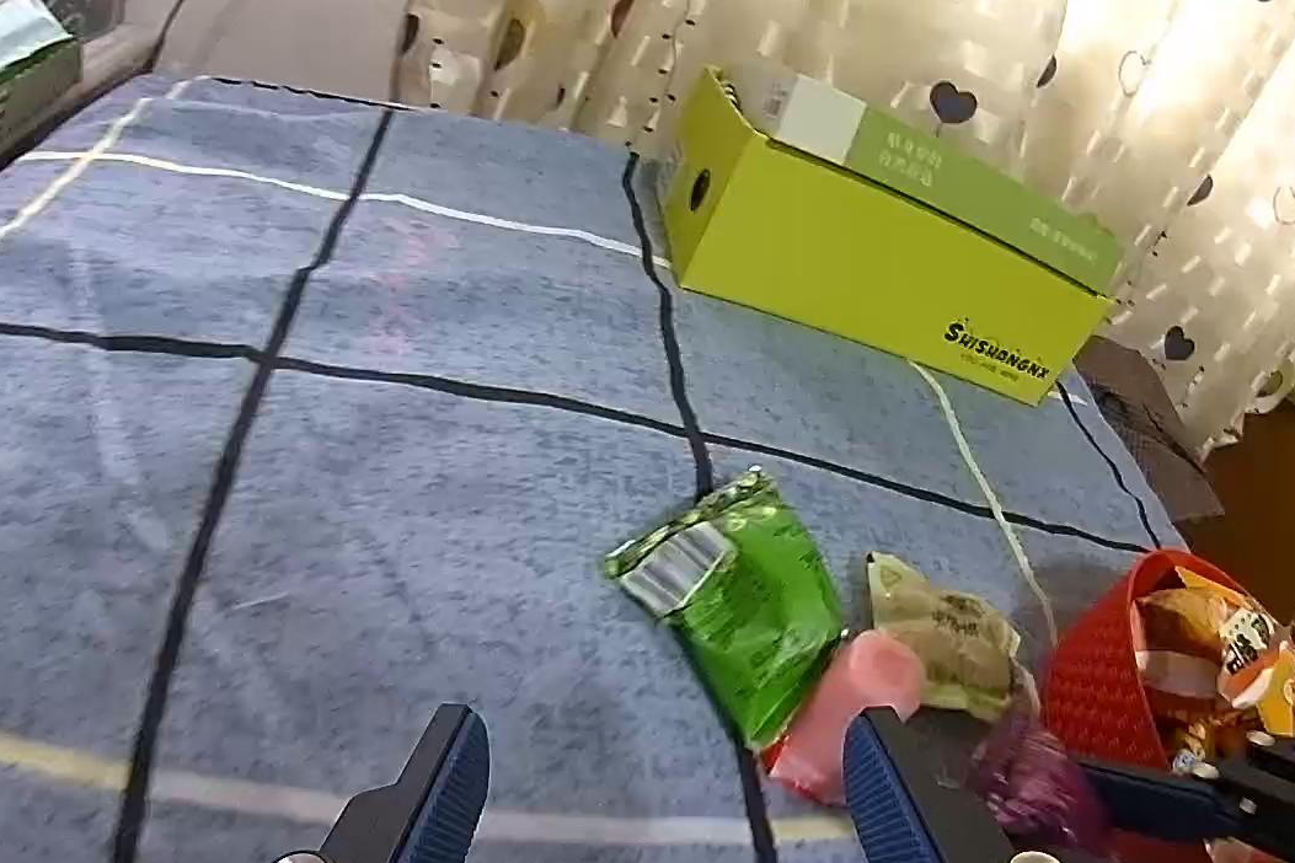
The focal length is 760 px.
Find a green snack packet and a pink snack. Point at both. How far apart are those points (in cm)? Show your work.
Green snack packet: pixel (736, 573), depth ~ 22.5 cm
Pink snack: pixel (872, 668), depth ~ 19.9 cm
Difference across the image ~ 4.3 cm
Depth difference = 22.5 - 19.9 = 2.6 cm
Straight-line distance = sqrt(difference across the image**2 + depth difference**2) = sqrt(4.3**2 + 2.6**2) = 5.0 cm
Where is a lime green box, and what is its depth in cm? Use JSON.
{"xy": [776, 229], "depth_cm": 36.6}
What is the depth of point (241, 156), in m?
0.327
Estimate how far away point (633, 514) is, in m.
0.259
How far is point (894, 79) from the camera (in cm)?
60.1
